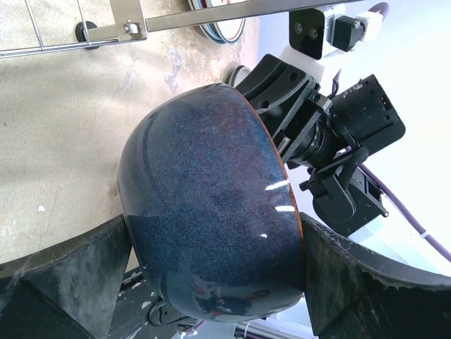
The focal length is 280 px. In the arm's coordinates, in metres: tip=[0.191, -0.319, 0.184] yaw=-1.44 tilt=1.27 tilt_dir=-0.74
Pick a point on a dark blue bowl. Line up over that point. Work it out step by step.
Dark blue bowl: pixel (210, 211)
Spot straight below the gripper: (14, 189)
Gap right in the image ≈ -0.037 m (measured parallel to the ground, though from here the point appears right of the landing spot)
Gap up in the image ≈ 0.017 m (measured parallel to the ground, though from here the point appears below the landing spot)
Image right, in the arm's axes = (cos(yaw), sin(yaw)) = (cos(-1.44), sin(-1.44)) = (0.130, -0.991)
Image up, in the arm's axes = (-sin(yaw), cos(yaw)) = (0.991, 0.130)
Move = gap right * image right + gap up * image up = -0.037 * (0.130, -0.991) + 0.017 * (0.991, 0.130) = (0.012, 0.039) m
New position = tip + move = (0.191, -0.319) + (0.012, 0.039) = (0.203, -0.280) m
Length of the move = sqrt(0.012^2 + 0.039^2) = 0.041 m
Lined up already (within 0.02 m)? 0.041 >= 0.02, so no
